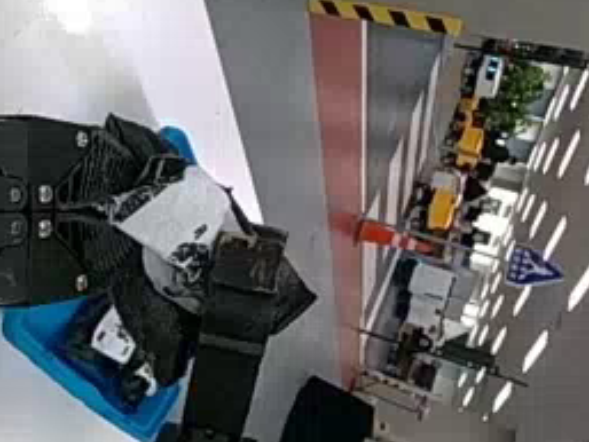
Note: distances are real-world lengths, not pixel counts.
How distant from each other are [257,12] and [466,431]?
6.130 meters

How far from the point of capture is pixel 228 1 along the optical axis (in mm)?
1976

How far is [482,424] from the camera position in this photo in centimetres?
647.8

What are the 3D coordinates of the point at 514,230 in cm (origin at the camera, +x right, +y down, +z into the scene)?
(314.8, 13.0, 706.3)

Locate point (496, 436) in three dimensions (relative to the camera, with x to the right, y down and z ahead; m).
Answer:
(2.585, 2.769, 6.358)

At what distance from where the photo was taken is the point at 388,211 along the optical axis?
253.54 inches

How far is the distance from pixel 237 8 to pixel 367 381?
6138 millimetres

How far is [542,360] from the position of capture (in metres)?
5.493

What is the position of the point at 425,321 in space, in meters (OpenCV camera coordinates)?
(1.894, 1.465, 7.211)

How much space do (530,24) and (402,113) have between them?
3473 mm

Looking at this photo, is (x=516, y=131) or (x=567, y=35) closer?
(x=567, y=35)

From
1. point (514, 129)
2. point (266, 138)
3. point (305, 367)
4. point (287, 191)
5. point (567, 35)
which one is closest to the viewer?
point (567, 35)

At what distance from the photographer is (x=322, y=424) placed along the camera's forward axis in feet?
15.146

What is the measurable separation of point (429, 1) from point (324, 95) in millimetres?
1077

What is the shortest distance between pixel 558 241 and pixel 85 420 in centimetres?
632.8

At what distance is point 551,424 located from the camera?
4.974 m

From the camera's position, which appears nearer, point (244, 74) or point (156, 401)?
point (156, 401)

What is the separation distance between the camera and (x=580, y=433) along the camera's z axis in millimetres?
4354

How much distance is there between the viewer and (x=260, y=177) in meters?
2.761

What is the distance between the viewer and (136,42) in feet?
1.632

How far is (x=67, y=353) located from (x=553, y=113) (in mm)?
7450

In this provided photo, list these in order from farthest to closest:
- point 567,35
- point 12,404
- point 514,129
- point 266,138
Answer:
1. point 514,129
2. point 266,138
3. point 567,35
4. point 12,404
